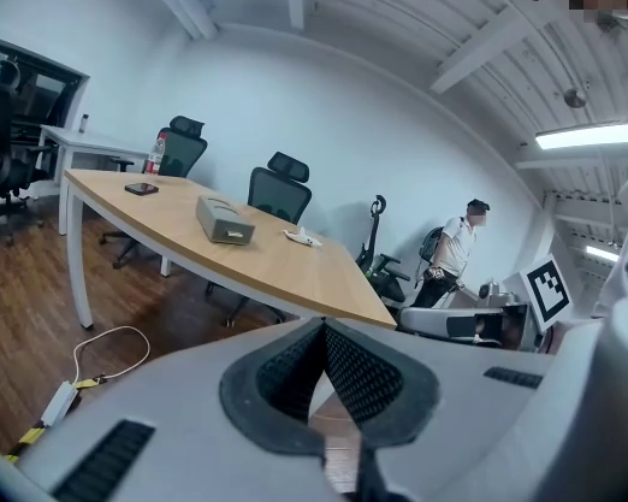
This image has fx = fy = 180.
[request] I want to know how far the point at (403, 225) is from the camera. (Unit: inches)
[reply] Around 78 inches.
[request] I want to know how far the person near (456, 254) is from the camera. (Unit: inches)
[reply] Around 58 inches.
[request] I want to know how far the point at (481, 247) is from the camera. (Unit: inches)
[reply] Around 77 inches.
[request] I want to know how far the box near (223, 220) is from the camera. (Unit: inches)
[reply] Around 17 inches.
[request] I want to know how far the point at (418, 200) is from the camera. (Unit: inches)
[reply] Around 75 inches.
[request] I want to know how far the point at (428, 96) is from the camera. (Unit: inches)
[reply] Around 57 inches.
